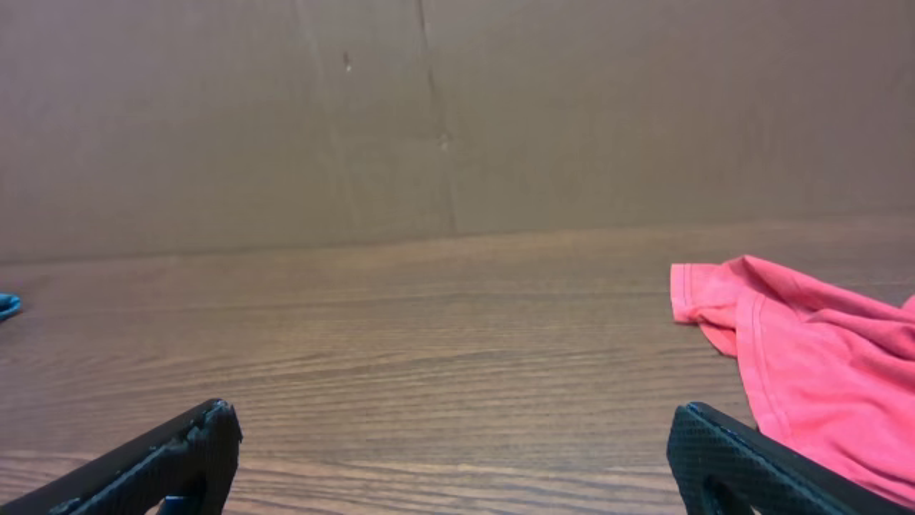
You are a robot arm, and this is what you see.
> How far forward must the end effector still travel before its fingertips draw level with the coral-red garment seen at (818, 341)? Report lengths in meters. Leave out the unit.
0.212
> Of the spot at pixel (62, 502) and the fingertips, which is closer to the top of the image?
the fingertips
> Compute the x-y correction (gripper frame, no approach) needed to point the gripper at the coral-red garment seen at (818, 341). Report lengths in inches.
right by 10.5, then down by 5.0
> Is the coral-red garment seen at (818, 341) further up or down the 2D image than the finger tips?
up
